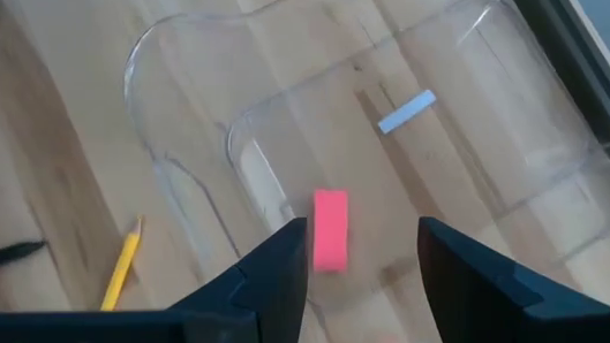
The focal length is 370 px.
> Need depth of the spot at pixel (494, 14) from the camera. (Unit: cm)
27.2 cm
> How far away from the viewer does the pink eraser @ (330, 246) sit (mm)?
240 mm
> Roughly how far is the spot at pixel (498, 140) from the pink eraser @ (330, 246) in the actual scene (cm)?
14.1 cm
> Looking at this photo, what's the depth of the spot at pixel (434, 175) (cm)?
25.4 cm
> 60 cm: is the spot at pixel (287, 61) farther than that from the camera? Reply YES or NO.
NO
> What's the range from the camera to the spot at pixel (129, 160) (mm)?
261 mm
